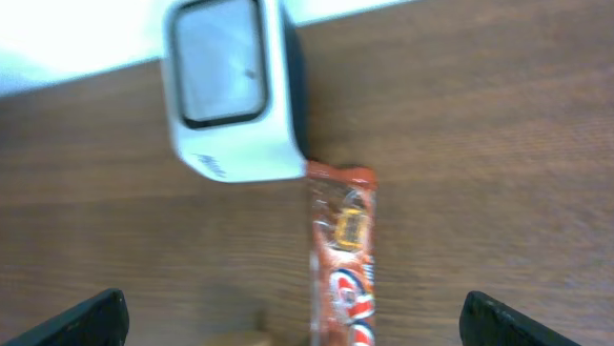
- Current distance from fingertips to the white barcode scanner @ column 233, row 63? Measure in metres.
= 0.179
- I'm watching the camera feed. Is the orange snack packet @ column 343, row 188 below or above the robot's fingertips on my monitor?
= above
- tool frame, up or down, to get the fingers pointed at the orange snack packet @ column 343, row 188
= down
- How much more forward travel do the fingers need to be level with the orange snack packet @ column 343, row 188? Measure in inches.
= 5.8
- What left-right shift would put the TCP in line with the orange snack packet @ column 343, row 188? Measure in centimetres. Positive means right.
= 3.5
